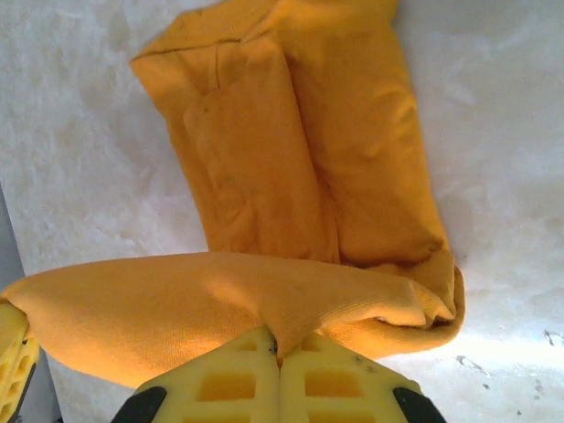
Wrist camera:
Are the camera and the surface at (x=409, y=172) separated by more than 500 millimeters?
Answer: no
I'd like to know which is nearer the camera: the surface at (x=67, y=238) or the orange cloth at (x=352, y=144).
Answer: orange cloth at (x=352, y=144)
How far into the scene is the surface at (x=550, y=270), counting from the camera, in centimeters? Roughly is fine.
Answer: 20
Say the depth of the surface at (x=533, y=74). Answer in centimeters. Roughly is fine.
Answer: 18
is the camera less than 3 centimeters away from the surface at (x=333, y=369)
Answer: no
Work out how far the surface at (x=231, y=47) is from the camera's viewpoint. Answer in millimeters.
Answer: 268
